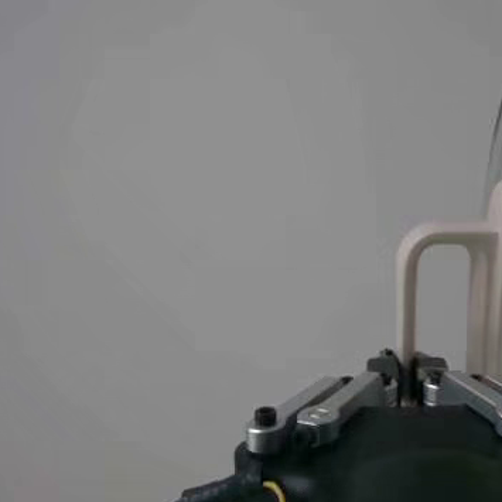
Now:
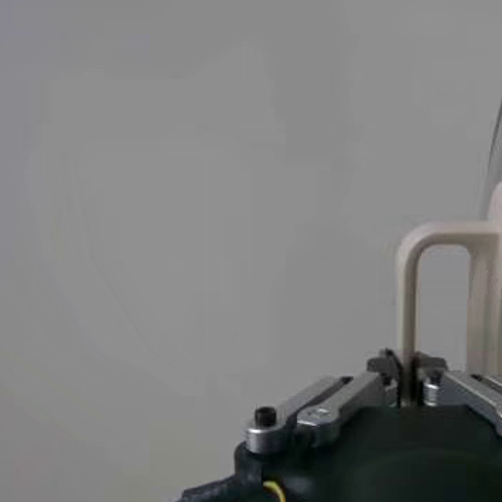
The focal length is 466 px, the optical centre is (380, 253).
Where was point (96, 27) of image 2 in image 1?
out of view
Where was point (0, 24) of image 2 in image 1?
out of view
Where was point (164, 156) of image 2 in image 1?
out of view
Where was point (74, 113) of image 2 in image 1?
out of view
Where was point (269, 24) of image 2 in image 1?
out of view
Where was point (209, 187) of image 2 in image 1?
out of view
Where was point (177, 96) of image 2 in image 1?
out of view
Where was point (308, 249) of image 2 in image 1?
out of view
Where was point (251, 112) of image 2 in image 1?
out of view
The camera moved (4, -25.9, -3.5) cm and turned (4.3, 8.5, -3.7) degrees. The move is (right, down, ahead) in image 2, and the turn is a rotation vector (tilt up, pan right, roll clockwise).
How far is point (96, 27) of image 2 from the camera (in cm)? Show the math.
Same point in image 1: out of view, so can't triangulate
Depth by eye ~ 47.5 cm
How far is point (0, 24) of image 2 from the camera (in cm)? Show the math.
Same point in image 1: out of view, so can't triangulate
Depth by eye ~ 47.0 cm
